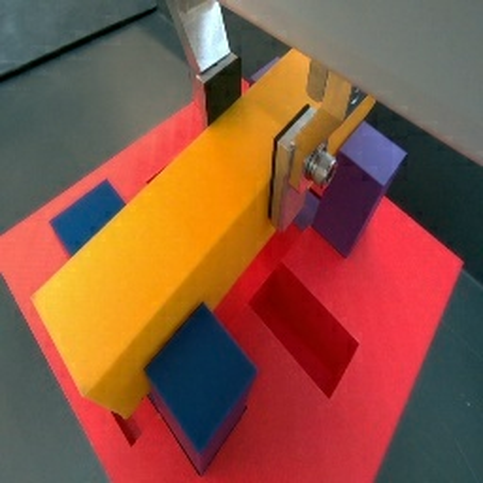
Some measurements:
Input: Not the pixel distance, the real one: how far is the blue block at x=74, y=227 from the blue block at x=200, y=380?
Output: 7.5 cm.
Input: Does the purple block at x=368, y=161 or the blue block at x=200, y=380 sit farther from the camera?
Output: The purple block.
